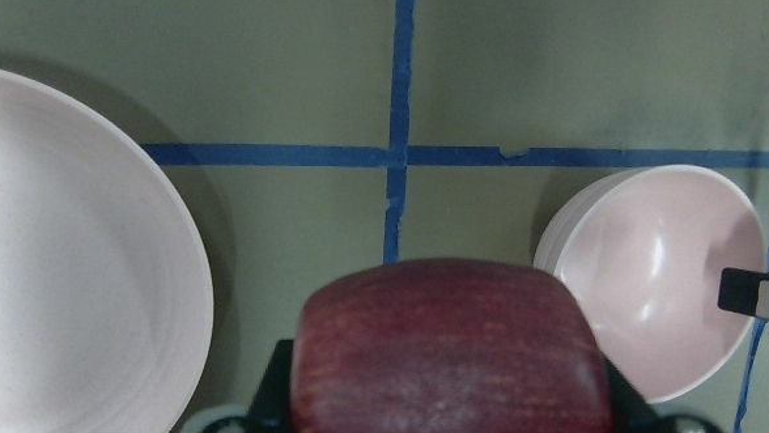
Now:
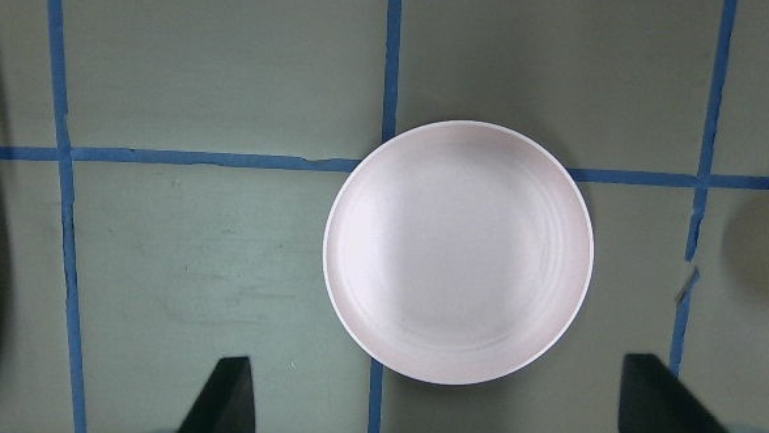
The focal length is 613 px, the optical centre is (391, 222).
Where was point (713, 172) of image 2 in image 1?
[412, 142]
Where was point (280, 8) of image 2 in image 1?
out of view
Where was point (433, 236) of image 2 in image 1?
out of view
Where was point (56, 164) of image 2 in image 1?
out of view
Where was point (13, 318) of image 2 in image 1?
out of view
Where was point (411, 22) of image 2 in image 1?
out of view
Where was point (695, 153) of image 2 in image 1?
[381, 114]
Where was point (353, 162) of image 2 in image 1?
out of view
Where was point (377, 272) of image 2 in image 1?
out of view
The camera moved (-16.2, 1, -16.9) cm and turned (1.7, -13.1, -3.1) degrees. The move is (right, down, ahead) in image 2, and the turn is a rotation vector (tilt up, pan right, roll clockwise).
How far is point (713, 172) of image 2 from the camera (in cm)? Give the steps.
Match in image 1: (412, 142)
Lens distortion: small
Without the rotation = (412, 142) rotated by (-1.7, 13.1, 3.1) degrees = (560, 163)
Shift in x = 560 - 713 = -153 px
Pixels from centre = 560 - 391 = 169 px
Depth = (focal length * move right - pixels from centre * move ahead) / shift = (613 * (-16.2) - 169 * (-16.9)) / (-153) = (-9930.6 - (-2856.1)) / (-153) = -7074.5 / (-153) = 46.2 cm
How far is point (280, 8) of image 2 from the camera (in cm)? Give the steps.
Match in image 1: out of view, so can't triangulate
Depth ≈ 43.2 cm
